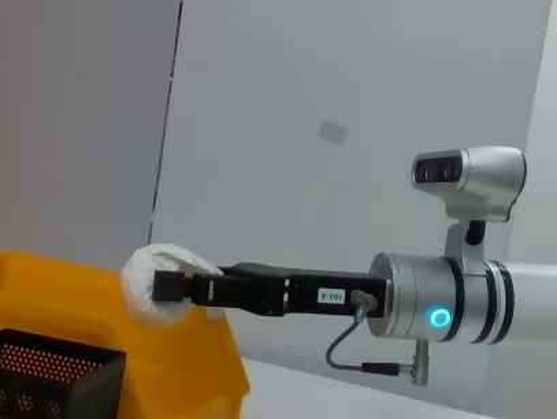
From the lens, point [277, 73] is about 37.0 inches away.
In this image, point [401, 351] is behind point [472, 303] by roughly 13.6 inches.
From the viewpoint of this photo, point [167, 148] is 38.5 inches away.
The straight-line distance between point [241, 115] and point [167, 148] is 3.9 inches.
Between point [13, 334] and point [259, 356], the one that lies farther from the camera is point [259, 356].
